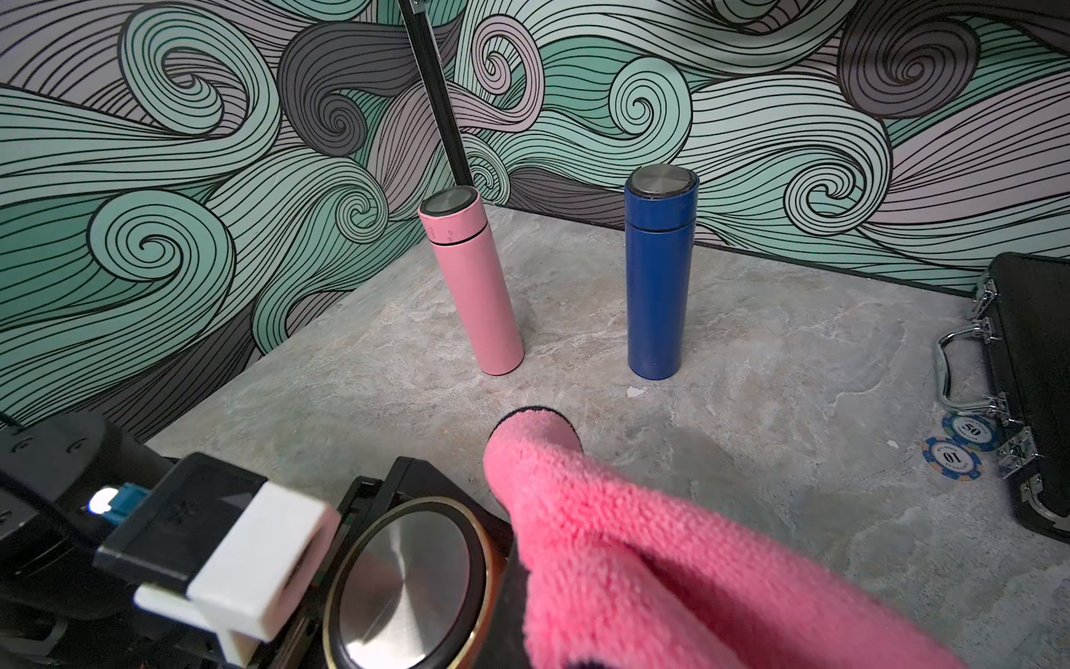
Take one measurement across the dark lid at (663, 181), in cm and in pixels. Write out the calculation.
Physical span: about 5.8 cm
Opposite edges: (627, 181), (696, 181)
Apparent span = 696 - 627 = 69 px
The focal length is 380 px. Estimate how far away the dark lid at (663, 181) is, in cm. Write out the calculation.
Depth = focal length * physical span / apparent span = 380 * 5.8 / 69 = 31.9 cm
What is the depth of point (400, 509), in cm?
16.1
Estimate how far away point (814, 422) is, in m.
0.394
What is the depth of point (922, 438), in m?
0.367
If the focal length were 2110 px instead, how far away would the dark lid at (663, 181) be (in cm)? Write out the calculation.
Depth = focal length * physical span / apparent span = 2110 * 5.8 / 69 = 177.4 cm
